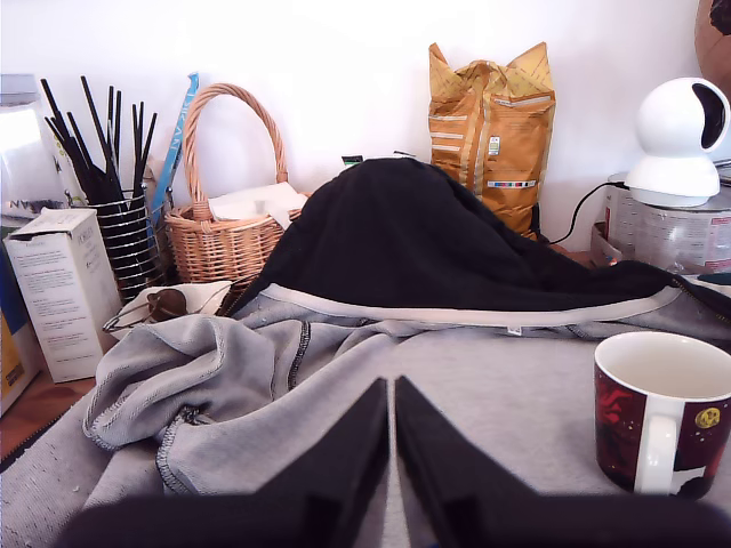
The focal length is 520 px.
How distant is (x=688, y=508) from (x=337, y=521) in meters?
0.043

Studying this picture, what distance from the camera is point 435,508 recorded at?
0.079 metres

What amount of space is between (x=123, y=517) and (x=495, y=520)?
0.130 feet

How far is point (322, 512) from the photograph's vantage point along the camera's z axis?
65mm

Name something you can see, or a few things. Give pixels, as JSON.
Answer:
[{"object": "black cloth", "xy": [423, 240]}, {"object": "orange bag", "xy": [492, 127]}, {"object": "red coffee cup", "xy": [663, 413]}, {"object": "wicker basket", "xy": [224, 228]}, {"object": "grey cloth", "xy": [343, 387]}]

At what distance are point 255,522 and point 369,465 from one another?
0.153 feet

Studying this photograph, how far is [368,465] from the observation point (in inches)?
3.82

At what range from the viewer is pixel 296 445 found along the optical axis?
37.2cm

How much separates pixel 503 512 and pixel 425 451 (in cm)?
3.8

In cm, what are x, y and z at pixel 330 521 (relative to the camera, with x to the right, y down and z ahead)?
(-0.5, 3.3, 6.9)

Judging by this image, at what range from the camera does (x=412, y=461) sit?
3.76 inches

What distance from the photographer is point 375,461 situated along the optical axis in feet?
0.345

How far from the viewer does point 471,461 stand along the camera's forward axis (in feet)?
0.288

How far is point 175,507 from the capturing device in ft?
0.189

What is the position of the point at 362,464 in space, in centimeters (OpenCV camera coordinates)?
(-0.1, 3.3, 9.0)
